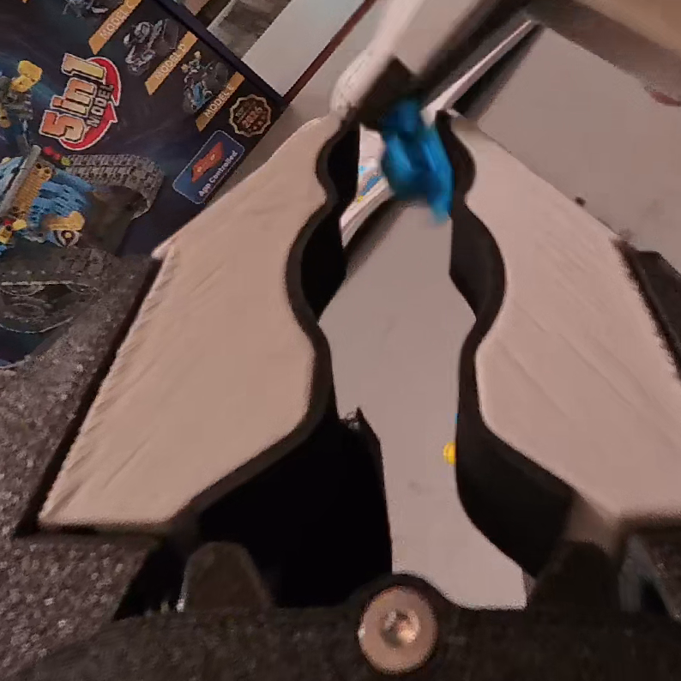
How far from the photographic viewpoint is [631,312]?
0.08 metres

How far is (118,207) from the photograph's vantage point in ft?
1.57

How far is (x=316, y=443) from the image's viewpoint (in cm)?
7.6

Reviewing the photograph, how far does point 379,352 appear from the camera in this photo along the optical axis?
0.959 feet

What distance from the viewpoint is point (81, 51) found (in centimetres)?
41.1
